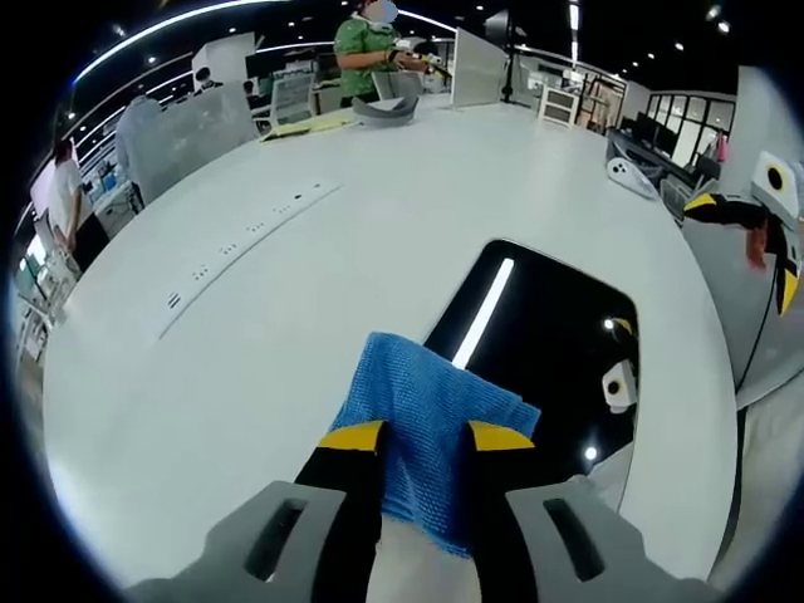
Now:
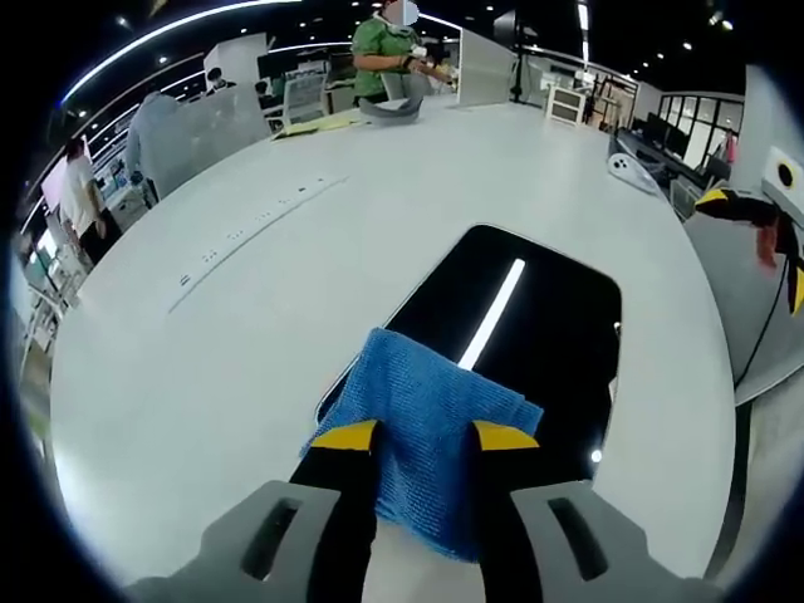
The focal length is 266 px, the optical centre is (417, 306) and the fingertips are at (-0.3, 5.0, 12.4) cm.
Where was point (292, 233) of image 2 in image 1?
[290, 247]
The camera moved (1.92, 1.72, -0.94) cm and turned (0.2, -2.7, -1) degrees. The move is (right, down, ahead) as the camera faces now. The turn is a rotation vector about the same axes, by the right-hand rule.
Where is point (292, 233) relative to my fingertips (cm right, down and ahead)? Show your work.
In image 1: (290, 247)
Lens distortion: too large to triangulate
Depth ≈ 25.7 cm
Right of the camera ≈ -13.5 cm
Down from the camera ≈ -8.0 cm
From the fingertips = (right, down, depth) − fingertips = (-13.5, -8.0, 25.7) − (-0.3, 5.0, 12.4) = (-13.2, -13.0, 13.3) cm
If I closed now, would that point be between the fingertips? no
